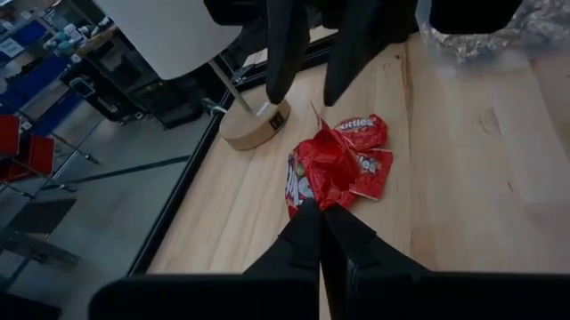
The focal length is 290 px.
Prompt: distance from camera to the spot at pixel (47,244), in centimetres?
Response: I'd estimate 219.9 centimetres.

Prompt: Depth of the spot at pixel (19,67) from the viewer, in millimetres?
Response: That's 3897 millimetres.

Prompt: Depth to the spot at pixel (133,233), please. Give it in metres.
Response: It's 2.143 metres away.

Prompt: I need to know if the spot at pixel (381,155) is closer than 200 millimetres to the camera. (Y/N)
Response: N

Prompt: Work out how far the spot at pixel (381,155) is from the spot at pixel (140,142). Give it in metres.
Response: Best guess: 3.433 metres.

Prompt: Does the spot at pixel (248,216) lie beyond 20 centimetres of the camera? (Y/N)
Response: Y

